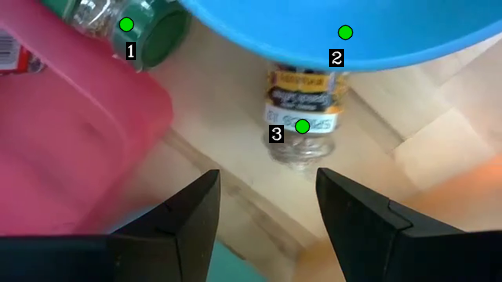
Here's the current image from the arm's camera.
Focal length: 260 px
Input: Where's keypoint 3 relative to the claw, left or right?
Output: Hmm, right.
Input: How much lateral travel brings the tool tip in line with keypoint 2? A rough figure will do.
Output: 2 centimeters to the right, roughly.
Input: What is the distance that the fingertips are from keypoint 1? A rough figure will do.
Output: The fingertips are 10 centimeters from keypoint 1.
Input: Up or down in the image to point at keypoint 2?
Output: Up, toward keypoint 2.
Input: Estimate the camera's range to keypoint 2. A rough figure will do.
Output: The camera is 9 centimeters from keypoint 2.
